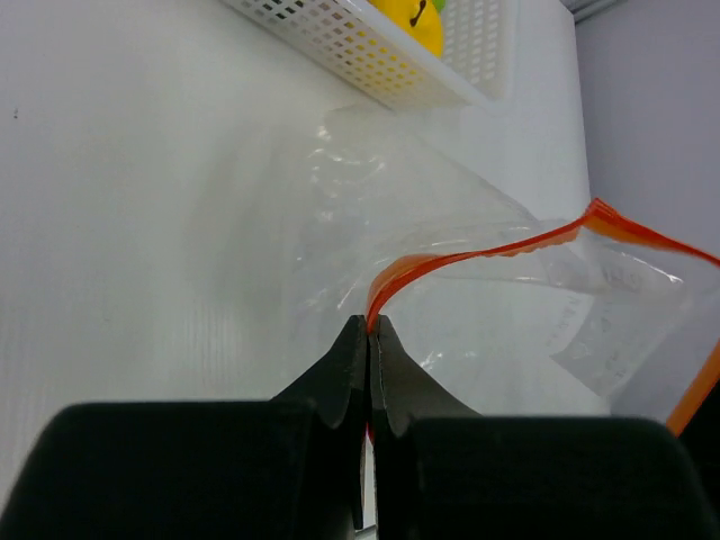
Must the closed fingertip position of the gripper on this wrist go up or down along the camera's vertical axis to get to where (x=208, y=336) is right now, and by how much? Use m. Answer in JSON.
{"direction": "down", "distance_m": 0.023}

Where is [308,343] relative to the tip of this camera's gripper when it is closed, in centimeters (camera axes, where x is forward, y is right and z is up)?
(18.1, -4.4, -3.6)

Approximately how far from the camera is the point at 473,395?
453 mm

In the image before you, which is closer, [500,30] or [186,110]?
[186,110]

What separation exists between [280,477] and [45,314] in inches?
9.87

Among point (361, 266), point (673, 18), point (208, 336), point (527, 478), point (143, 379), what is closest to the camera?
point (527, 478)

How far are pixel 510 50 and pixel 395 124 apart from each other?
118 mm

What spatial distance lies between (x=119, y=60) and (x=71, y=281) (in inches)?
5.37

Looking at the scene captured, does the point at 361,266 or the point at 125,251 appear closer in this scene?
the point at 125,251

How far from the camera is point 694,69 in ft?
2.181

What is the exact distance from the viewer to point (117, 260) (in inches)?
9.85

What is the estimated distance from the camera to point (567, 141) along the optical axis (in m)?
0.684

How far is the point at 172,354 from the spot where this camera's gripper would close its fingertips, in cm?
16.8

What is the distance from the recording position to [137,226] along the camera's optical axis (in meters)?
0.260

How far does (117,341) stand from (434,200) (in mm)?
311

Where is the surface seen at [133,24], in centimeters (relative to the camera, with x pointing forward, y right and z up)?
(27.0, -14.4, 15.3)

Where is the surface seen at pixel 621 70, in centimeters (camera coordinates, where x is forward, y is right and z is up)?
(74.1, 43.6, 34.2)

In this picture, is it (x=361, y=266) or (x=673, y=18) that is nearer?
(x=361, y=266)

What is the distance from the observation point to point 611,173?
2.434 ft

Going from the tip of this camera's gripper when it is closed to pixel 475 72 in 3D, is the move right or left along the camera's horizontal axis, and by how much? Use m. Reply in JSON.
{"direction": "right", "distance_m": 0.097}

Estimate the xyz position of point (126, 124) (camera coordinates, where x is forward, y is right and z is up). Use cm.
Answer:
(26.1, -14.3, 8.8)

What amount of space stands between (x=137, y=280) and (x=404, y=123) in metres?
0.286

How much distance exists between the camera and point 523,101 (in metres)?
0.602

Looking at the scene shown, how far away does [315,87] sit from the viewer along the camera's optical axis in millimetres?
360

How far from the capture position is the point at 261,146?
32.1 cm

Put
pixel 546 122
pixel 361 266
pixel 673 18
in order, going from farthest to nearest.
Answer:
pixel 673 18 > pixel 546 122 > pixel 361 266

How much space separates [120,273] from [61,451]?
24.9 centimetres
